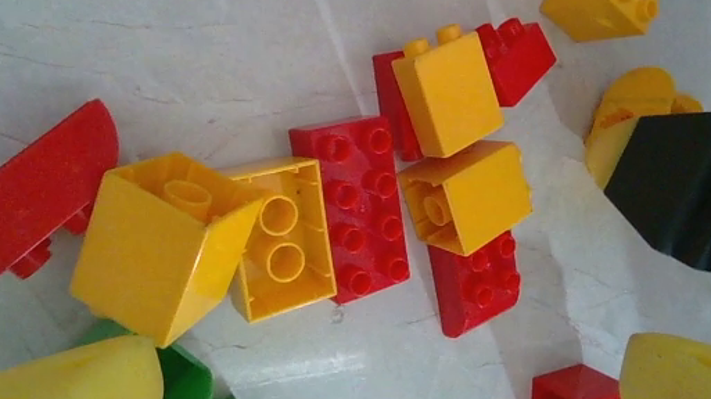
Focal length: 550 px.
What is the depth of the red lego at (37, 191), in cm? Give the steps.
Physical span ~ 2.0 cm
Edges: (13, 158), (63, 226)
Span in the image = sqrt((63 - 13)**2 + (226 - 158)**2) = 84 px
Depth = focal length * physical span / span in the image = 550 * 2.0 / 84 = 13.1 cm
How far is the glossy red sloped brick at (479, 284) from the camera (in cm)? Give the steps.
Physical span ~ 3.5 cm
Edges: (437, 292), (519, 278)
Span in the image = sqrt((519 - 437)**2 + (292 - 278)**2) = 83 px
Depth = focal length * physical span / span in the image = 550 * 3.5 / 83 = 23.2 cm
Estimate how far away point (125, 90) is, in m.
0.170
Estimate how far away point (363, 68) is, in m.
0.213
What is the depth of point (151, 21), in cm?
17.2
